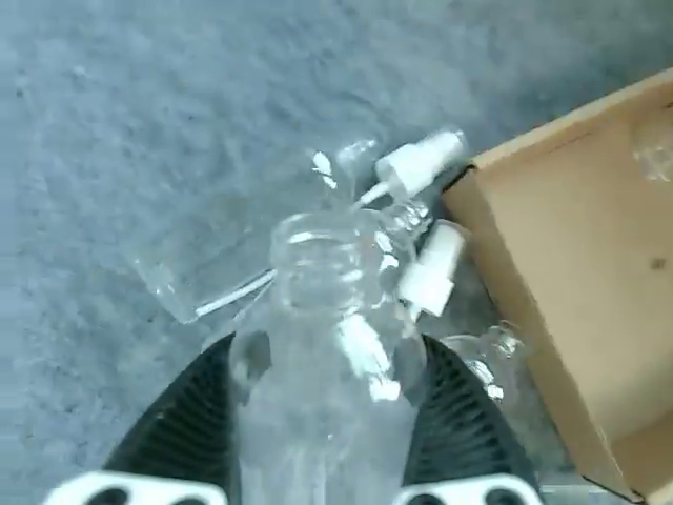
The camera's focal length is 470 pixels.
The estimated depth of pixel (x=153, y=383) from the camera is 201mm.
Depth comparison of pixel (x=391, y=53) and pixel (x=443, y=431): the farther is pixel (x=391, y=53).
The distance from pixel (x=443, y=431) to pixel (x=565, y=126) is 163mm.
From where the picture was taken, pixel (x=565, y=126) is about 205mm away.
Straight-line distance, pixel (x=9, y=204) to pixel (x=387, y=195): 168mm.
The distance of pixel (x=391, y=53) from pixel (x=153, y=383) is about 195mm.
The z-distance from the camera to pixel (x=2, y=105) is 213mm.
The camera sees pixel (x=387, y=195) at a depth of 231mm.
